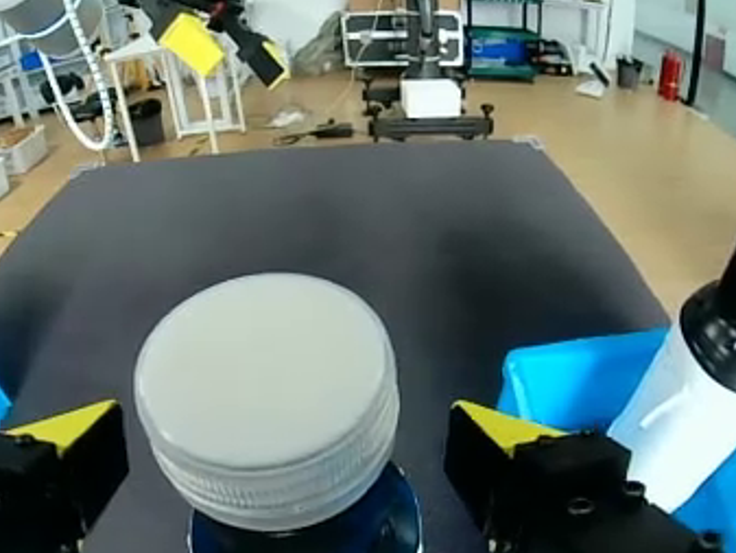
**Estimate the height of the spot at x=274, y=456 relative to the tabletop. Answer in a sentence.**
Relative to the tabletop, the height of the spot at x=274, y=456 is 19.0 centimeters.

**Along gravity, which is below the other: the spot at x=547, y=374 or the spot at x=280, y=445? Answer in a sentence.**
Of the spot at x=547, y=374 and the spot at x=280, y=445, the spot at x=547, y=374 is lower.

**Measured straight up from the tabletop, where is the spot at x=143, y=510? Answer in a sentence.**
The spot at x=143, y=510 is 0.0 centimeters above the tabletop.

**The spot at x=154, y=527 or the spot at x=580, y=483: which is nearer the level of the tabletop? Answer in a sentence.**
Of the spot at x=154, y=527 and the spot at x=580, y=483, the spot at x=154, y=527 is lower.

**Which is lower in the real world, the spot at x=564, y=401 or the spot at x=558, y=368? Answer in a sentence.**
Of the spot at x=564, y=401 and the spot at x=558, y=368, the spot at x=564, y=401 is lower.

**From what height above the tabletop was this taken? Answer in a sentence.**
The camera is 24.6 centimeters above the tabletop.

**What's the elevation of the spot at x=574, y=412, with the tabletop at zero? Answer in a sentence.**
Measured up from the tabletop, the spot at x=574, y=412 is at 1.7 centimeters.

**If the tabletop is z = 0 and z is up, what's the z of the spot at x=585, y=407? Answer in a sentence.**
Relative to the tabletop, the height of the spot at x=585, y=407 is 2.0 centimeters.

